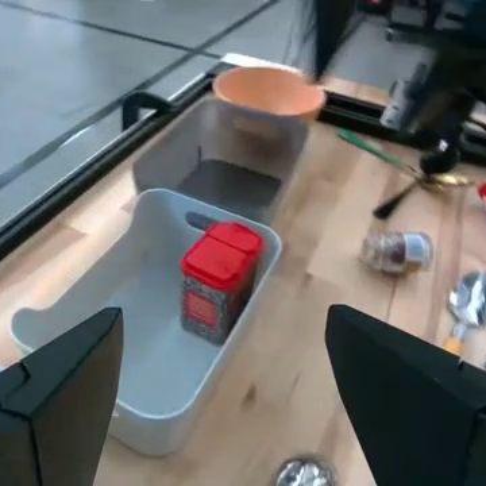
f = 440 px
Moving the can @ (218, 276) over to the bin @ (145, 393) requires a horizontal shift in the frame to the left.
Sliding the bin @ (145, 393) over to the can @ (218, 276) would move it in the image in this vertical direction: up.
